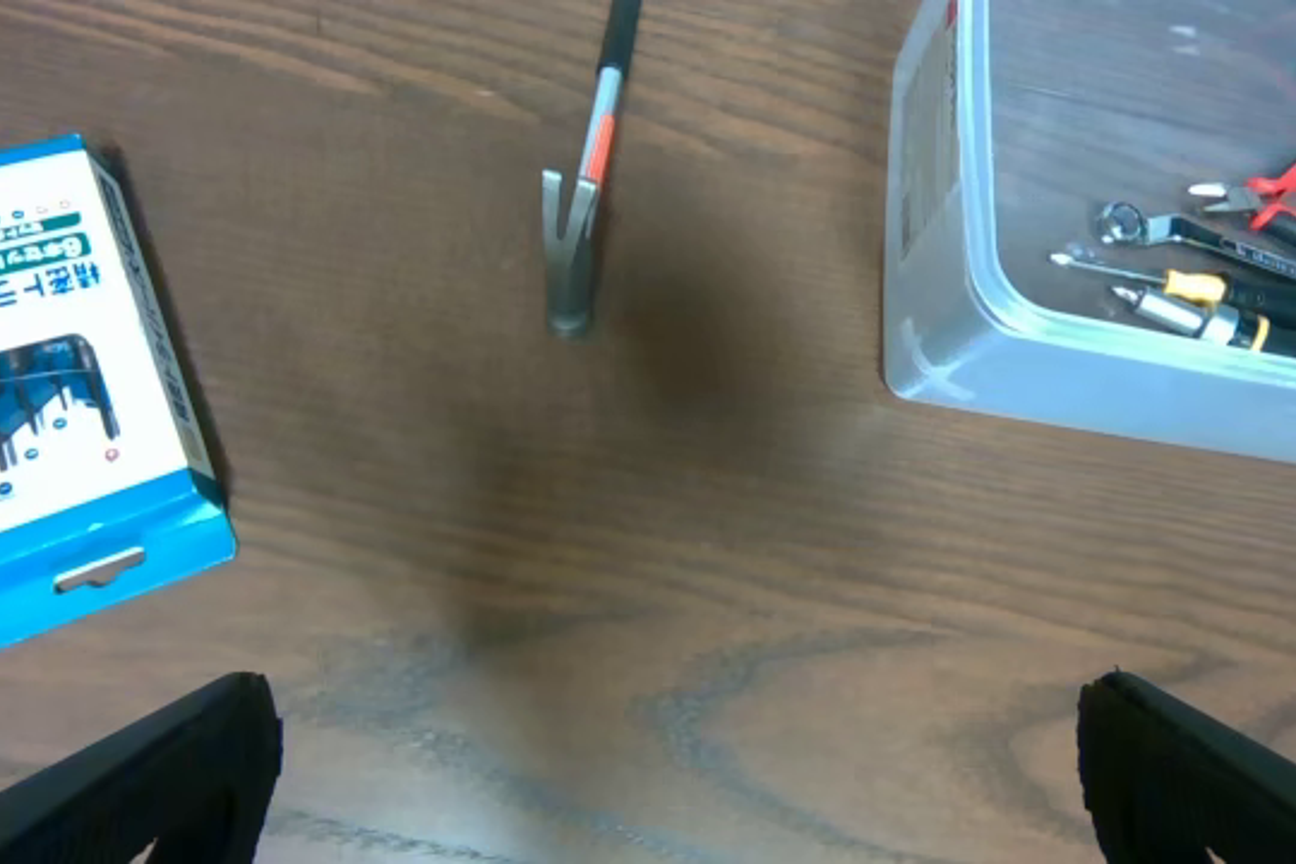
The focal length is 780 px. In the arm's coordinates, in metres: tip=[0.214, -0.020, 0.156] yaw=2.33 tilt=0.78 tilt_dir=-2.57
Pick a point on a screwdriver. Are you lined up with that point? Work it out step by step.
Screwdriver: pixel (1237, 327)
Where the gripper would land, going straight down: (608, 687)
Offset right in the picture ~ 0.244 m
Offset up in the picture ~ 0.139 m
Picture right, in the arm's axes = (cos(yaw), sin(yaw)) = (cos(2.33), sin(2.33)) = (-0.688, 0.725)
Picture up, in the arm's axes = (-sin(yaw), cos(yaw)) = (-0.725, -0.688)
Move = offset right * picture right + offset up * picture up = 0.244 * (-0.688, 0.725) + 0.139 * (-0.725, -0.688) = (-0.269, 0.081) m
Goal = tip + move = (0.214, -0.020) + (-0.269, 0.081) = (-0.055, 0.061) m
Distance to move = sqrt((-0.269)**2 + 0.081**2) = 0.281 m
Lined up (within 0.02 m)? 0.281 >= 0.02, so no
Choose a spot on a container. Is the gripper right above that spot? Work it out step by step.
Container: pixel (1081, 104)
Where the gripper would land, going straight down: (608, 687)
Offset right in the picture ~ 0.203 m
Offset up in the picture ~ 0.256 m
Picture right, in the arm's axes = (cos(yaw), sin(yaw)) = (cos(2.33), sin(2.33)) = (-0.688, 0.725)
Picture up, in the arm's axes = (-sin(yaw), cos(yaw)) = (-0.725, -0.688)
Move = offset right * picture right + offset up * picture up = 0.203 * (-0.688, 0.725) + 0.256 * (-0.725, -0.688) = (-0.325, -0.029) m
Goal = tip + move = (0.214, -0.020) + (-0.325, -0.029) = (-0.111, -0.049) m
Distance to move = sqrt((-0.325)**2 + (-0.029)**2) = 0.326 m
Lined up (within 0.02 m)? 0.326 >= 0.02, so no
